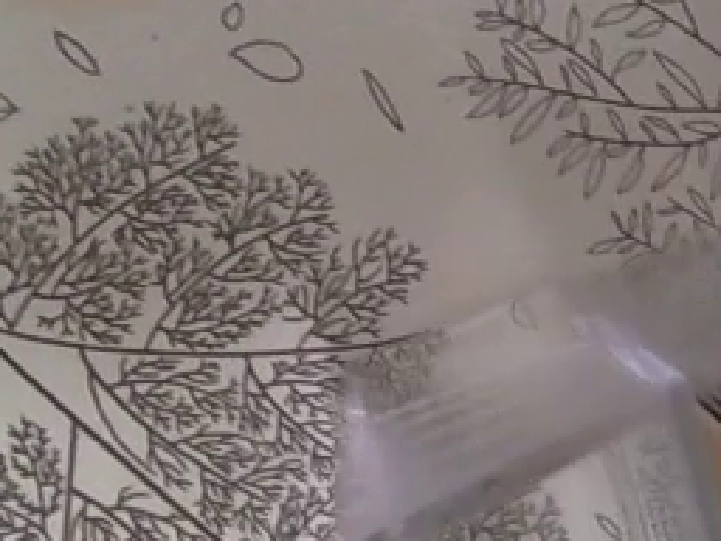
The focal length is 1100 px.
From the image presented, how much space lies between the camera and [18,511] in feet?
0.416

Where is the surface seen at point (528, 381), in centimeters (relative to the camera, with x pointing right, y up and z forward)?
(2.3, -1.5, 14.7)

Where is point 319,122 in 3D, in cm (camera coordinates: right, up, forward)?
(-0.5, 1.8, 14.0)

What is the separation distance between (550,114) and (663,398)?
0.141ft

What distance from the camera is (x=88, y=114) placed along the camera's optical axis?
0.131 meters

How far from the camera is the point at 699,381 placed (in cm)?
15.3

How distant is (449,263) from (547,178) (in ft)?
0.061

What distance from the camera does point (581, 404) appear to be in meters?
0.149

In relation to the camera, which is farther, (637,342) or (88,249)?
(637,342)

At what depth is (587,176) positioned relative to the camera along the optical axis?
0.497 feet

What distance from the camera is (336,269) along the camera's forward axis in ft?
0.459

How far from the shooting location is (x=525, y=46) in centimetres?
14.9

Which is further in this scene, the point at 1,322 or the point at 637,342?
the point at 637,342

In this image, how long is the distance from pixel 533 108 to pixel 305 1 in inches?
1.31

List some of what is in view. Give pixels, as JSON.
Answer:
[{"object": "clear plastic box", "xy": [663, 418]}]

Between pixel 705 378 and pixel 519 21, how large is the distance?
5.6 centimetres

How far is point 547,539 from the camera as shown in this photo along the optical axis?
14.8 centimetres
